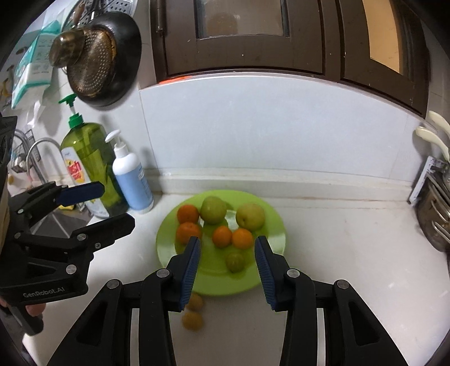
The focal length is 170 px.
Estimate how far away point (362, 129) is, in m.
0.253
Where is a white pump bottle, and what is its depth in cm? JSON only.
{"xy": [132, 180], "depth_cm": 29.8}
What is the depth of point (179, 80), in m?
0.264
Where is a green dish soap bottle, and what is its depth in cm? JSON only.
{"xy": [90, 163], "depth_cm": 25.1}
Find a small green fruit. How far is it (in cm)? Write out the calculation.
Position in the image: (235, 261)
Edge pixels: (226, 266), (244, 257)
Size in the image = √((244 - 226)² + (266 - 257)²) = 20 px
Actual size ≈ 2.8 cm
Distance from the camera = focal length × actual size / size in the image = 170 × 2.8 / 20 = 23.8 cm
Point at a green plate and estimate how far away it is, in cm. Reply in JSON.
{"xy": [251, 272], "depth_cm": 22.8}
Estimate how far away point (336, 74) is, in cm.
24.7
